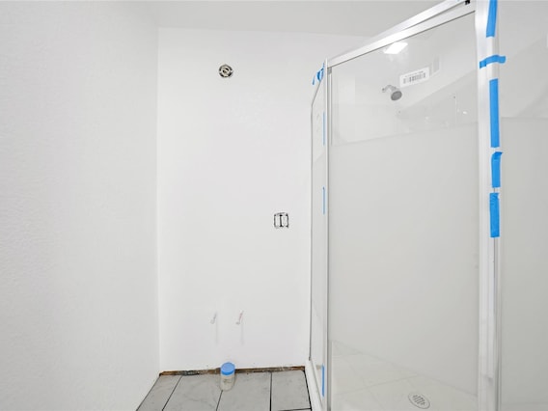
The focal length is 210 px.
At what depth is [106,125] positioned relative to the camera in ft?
3.40

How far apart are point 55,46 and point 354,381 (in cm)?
208

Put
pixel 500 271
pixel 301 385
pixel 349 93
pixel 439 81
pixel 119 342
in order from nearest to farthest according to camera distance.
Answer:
pixel 500 271 → pixel 439 81 → pixel 349 93 → pixel 119 342 → pixel 301 385

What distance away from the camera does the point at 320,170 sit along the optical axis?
44.3 inches

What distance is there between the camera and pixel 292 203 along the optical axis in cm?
145

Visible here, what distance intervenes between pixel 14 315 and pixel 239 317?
102cm

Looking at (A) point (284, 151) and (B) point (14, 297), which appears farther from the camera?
(A) point (284, 151)

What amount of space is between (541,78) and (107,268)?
179cm

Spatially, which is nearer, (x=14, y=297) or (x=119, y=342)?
(x=14, y=297)

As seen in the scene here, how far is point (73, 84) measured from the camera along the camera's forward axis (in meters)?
0.87

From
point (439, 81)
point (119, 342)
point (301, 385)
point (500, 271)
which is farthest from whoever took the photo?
point (301, 385)

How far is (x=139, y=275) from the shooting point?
1.26 m

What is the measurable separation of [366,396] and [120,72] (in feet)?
7.14

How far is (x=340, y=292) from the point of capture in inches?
36.2

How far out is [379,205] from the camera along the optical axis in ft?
2.60

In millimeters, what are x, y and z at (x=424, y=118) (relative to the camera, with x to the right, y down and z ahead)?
(541, -313, 705)

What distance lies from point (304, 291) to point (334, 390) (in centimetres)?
53

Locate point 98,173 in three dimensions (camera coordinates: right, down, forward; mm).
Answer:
(-784, -147, 989)

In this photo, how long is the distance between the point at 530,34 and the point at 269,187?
1243mm

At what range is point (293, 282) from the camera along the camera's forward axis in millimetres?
1451

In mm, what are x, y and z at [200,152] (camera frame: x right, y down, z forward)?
(-492, -361, 1448)

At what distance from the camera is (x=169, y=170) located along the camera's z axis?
1.45 meters

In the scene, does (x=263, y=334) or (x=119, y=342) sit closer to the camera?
(x=119, y=342)
